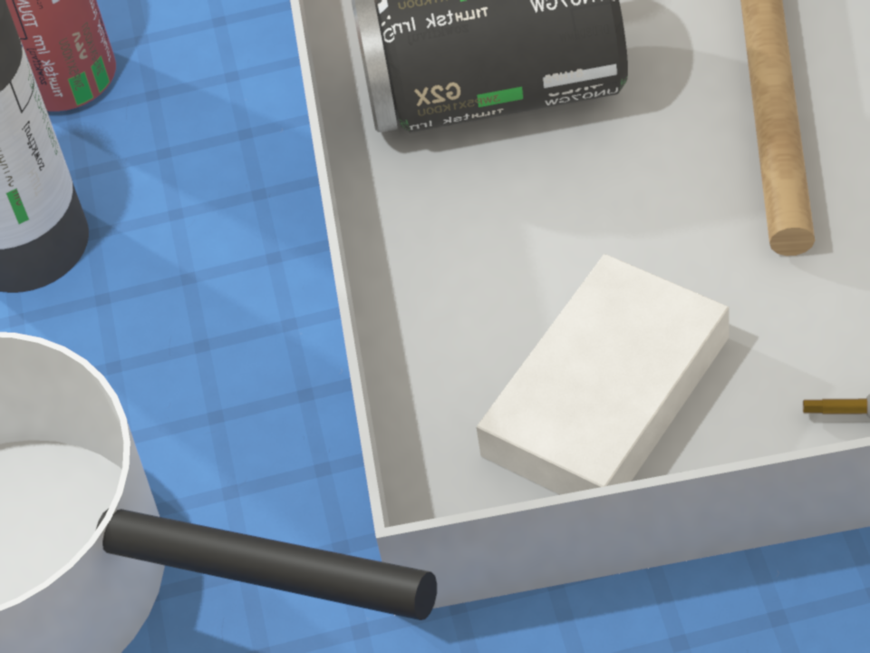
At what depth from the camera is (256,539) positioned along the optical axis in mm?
957

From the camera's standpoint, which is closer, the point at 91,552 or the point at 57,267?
the point at 91,552

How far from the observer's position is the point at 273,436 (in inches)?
44.19

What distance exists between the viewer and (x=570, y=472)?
105.2cm

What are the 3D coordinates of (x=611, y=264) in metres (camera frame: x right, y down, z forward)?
(0.096, -0.034, 1.129)

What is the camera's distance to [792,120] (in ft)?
3.889

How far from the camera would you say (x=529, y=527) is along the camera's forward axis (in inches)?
39.46

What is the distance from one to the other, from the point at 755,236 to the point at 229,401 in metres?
0.307

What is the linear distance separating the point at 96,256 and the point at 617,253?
0.994 feet

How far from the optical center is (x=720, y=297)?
1.144 meters

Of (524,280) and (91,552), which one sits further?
(524,280)

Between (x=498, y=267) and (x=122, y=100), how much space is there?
0.910ft

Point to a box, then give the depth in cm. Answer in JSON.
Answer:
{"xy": [604, 380], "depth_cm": 108.3}

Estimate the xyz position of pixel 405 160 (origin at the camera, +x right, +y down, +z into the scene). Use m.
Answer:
(-0.017, -0.098, 1.228)

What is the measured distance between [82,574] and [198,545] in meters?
0.064

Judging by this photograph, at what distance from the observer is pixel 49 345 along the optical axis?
1054mm

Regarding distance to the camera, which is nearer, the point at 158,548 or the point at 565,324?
the point at 158,548

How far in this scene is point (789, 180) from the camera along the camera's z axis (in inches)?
45.51
